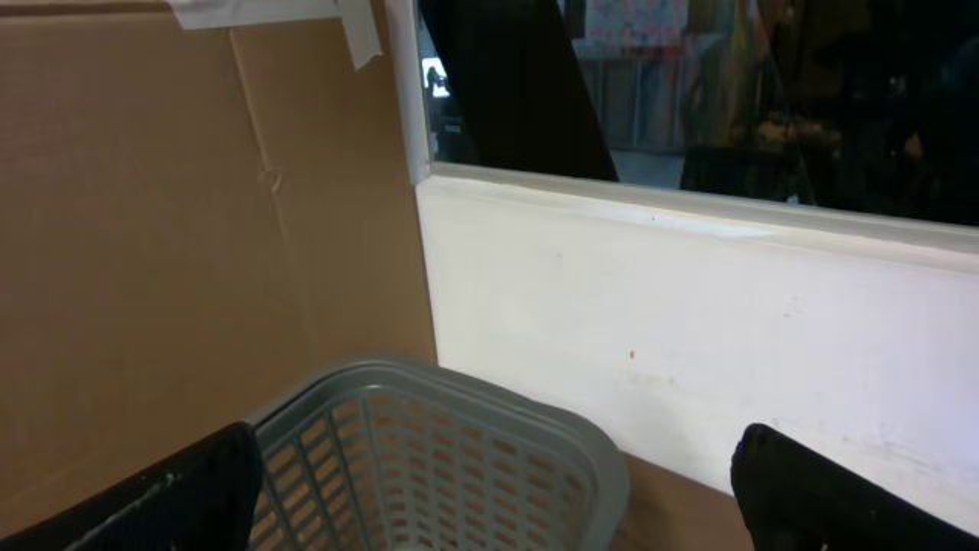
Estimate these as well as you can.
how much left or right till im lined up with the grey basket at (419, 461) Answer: Left: 74 mm.
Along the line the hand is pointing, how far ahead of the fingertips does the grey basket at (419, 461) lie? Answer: 294 mm.
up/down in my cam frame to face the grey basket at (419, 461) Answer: Down.
